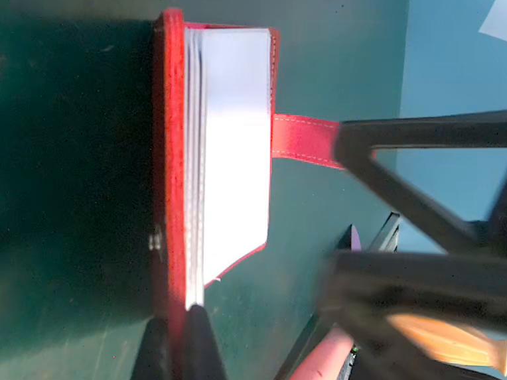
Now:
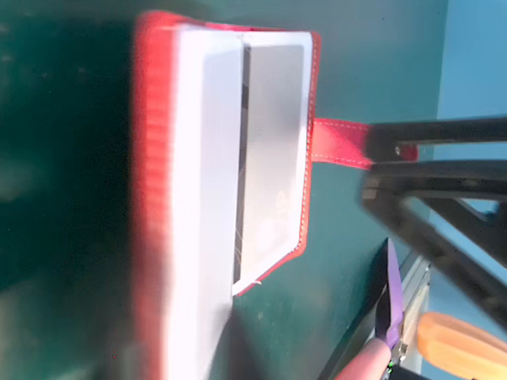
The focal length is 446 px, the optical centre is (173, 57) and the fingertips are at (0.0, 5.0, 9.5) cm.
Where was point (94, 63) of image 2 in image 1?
[10, 51]
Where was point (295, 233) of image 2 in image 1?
[260, 234]
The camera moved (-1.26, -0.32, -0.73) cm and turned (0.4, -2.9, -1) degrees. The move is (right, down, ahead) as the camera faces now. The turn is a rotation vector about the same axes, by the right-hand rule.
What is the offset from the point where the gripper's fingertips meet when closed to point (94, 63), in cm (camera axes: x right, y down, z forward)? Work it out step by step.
Same point in image 1: (10, 51)
Lens distortion: small
With the camera's turn undone = (10, 51) rotated by (-0.4, 2.9, 1) degrees = (35, 52)
Disparity in x = 35 − 94 = -59 px
Pixels from centre = 35 − 173 = -138 px
Depth = (focal length × move right − pixels from centre × move ahead) / disparity = (446 × (-1.26) − (-138) × (-0.73)) / (-59) = (-561.96 − 100.74) / (-59) = -662.7 / (-59) = 11.2 cm
Right of the camera = (x − centre x) × depth / focal length = (94 − 173) × 11.2 / 446 = -2.0 cm
Down from the camera = (y − centre y) × depth / focal length = (63 − 57) × 11.2 / 446 = 0.2 cm
From the fingertips = (right, down, depth) − fingertips = (-2.0, 0.2, 11.2) − (0.0, 5.0, 9.5) = (-2.0, -4.8, 1.7) cm
Would closing now pinch that exact spot? no
